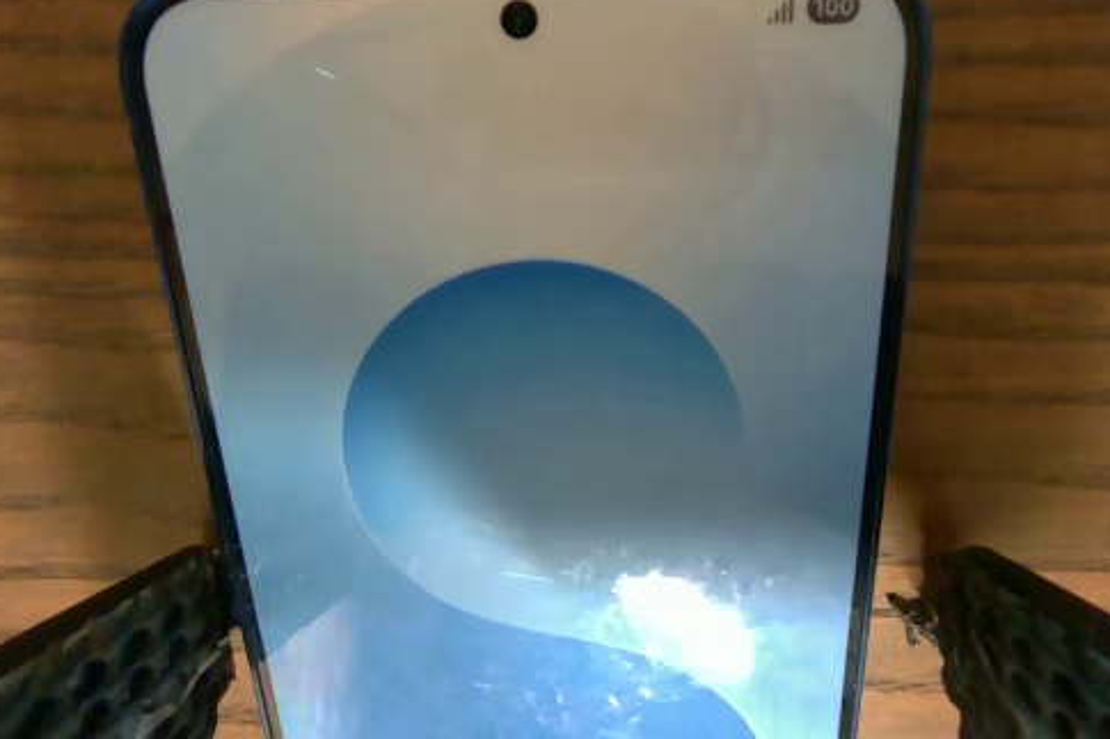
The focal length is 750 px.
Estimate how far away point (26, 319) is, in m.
0.083
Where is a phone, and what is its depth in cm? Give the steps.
Pixel: (529, 175)
Opposite edges: (181, 344), (898, 344)
Apparent size = 898 - 181 = 717 px
True size: about 7.4 cm
Depth = focal length * true size / apparent size = 750 * 7.4 / 717 = 7.7 cm
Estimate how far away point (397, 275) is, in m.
0.073
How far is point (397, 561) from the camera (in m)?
0.084
